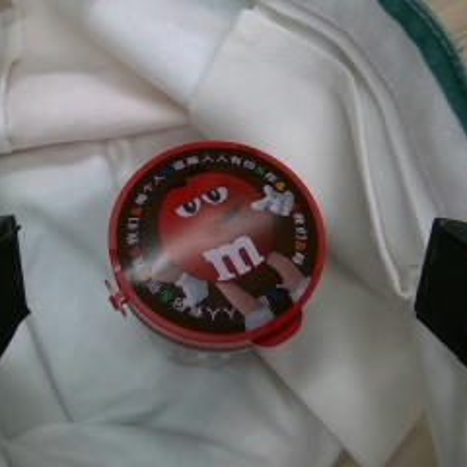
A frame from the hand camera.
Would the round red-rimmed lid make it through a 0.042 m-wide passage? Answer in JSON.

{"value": false}

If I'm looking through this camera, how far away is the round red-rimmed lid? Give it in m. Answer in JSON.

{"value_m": 0.122}

